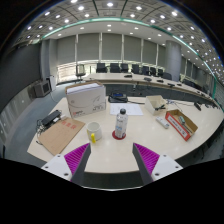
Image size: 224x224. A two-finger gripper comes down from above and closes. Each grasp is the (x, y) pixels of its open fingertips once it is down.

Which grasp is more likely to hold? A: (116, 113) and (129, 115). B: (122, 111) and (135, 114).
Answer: A

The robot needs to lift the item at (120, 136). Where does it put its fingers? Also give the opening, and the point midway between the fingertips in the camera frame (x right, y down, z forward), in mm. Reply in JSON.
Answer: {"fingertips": [[115, 114], [130, 114]], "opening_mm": 82, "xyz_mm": [55, 16, 454]}

